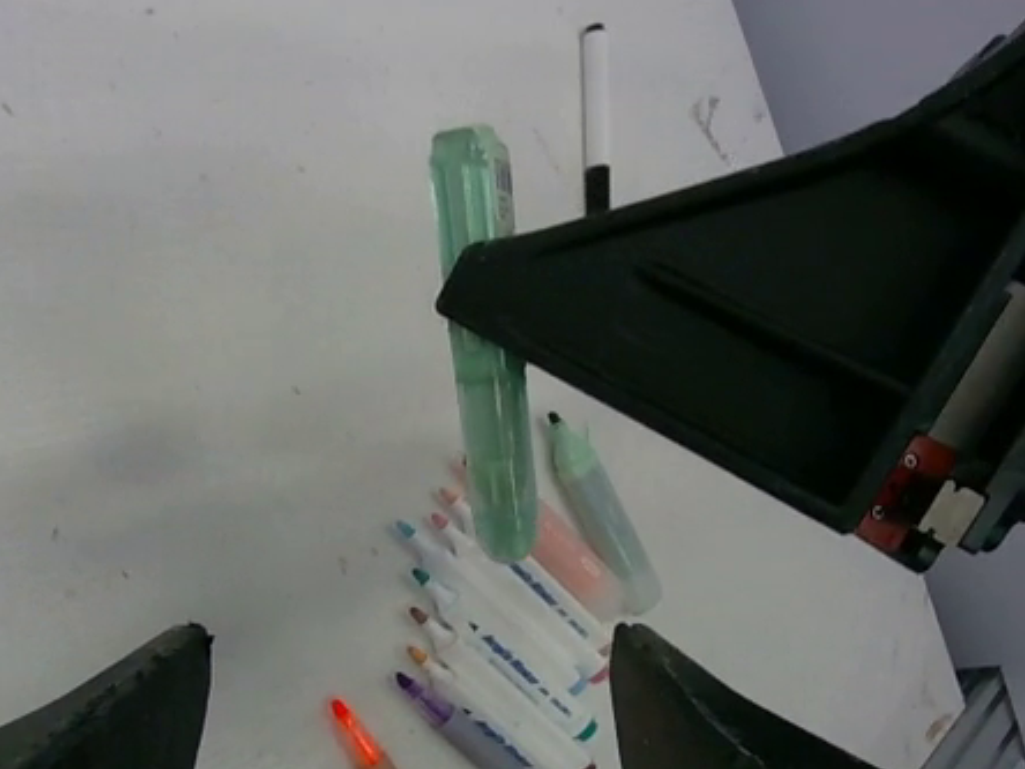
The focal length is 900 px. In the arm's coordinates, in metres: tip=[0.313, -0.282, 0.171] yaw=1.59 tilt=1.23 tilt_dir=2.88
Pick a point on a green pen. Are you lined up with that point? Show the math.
Green pen: at (469, 158)
Spot straight below the gripper: (108, 694)
Gap right in the picture ≈ 0.000 m
Gap up in the picture ≈ 0.085 m
Picture right, in the arm's axes = (cos(yaw), sin(yaw)) = (cos(1.59), sin(1.59)) = (-0.019, 1.000)
Picture up, in the arm's axes = (-sin(yaw), cos(yaw)) = (-1.000, -0.019)
Move = gap right × picture right + gap up × picture up = 0.000 × (-0.019, 1.000) + 0.085 × (-1.000, -0.019) = (-0.085, -0.002) m
New position = tip + move = (0.313, -0.282) + (-0.085, -0.002) = (0.228, -0.284) m
Length of the move = √((-0.085)² + (-0.002)²) = 0.085 m
Lined up (within 0.02 m)? 0.085 ≥ 0.02, so no
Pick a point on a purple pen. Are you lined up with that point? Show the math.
Purple pen: at (490, 758)
Spot straight below the gripper: (108, 694)
Gap right in the picture ≈ 0.146 m
Gap up in the picture ≈ -0.019 m
Picture right, in the arm's axes = (cos(yaw), sin(yaw)) = (cos(1.59), sin(1.59)) = (-0.019, 1.000)
Picture up, in the arm's axes = (-sin(yaw), cos(yaw)) = (-1.000, -0.019)
Move = gap right × picture right + gap up × picture up = 0.146 × (-0.019, 1.000) + (-0.019) × (-1.000, -0.019) = (0.016, 0.146) m
New position = tip + move = (0.313, -0.282) + (0.016, 0.146) = (0.329, -0.136) m
Length of the move = √(0.016² + 0.146²) = 0.147 m
Lined up (within 0.02 m)? 0.147 ≥ 0.02, so no
